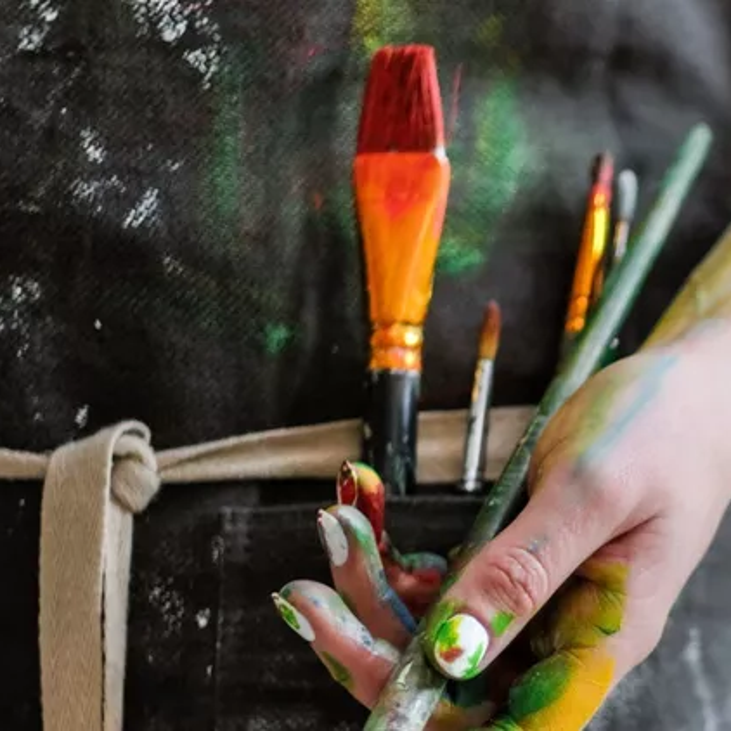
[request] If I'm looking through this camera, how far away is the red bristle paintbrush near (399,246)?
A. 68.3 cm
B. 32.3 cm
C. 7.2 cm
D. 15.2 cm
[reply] A
